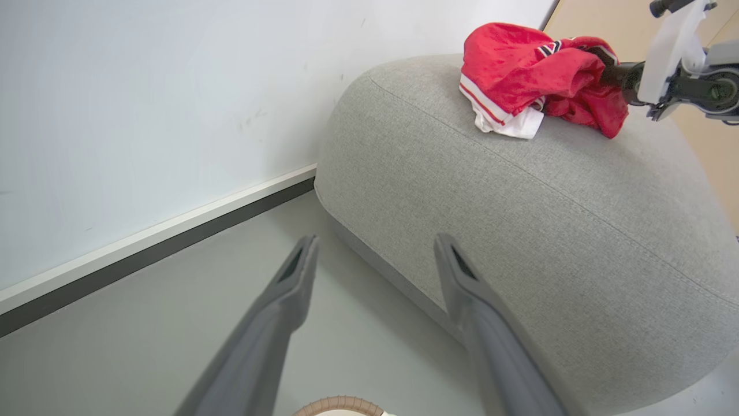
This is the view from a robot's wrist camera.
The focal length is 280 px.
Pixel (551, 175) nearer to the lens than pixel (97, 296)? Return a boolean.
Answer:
true
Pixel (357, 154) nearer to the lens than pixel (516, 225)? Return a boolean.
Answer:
false
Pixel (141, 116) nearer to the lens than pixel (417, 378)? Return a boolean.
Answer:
true
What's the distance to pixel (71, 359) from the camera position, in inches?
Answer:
13.3 inches
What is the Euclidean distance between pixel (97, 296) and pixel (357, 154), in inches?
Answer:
17.3 inches
